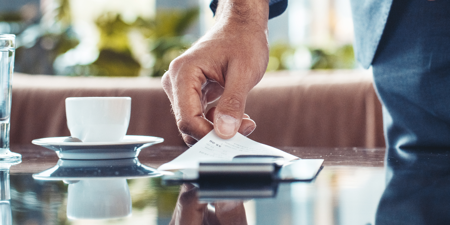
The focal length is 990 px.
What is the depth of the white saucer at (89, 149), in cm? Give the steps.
Edge pixels: (32, 143), (164, 140)
Real size ~ 11.3 cm
Size in the image = sqrt((164 - 32)**2 + (143 - 140)**2) = 132 px
Depth = focal length * real size / size in the image = 990 * 11.3 / 132 = 84.8 cm
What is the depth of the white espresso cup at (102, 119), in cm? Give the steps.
Edge pixels: (66, 119), (129, 119)
Real size ~ 5.7 cm
Size in the image = 129 - 66 = 63 px
Depth = focal length * real size / size in the image = 990 * 5.7 / 63 = 89.6 cm
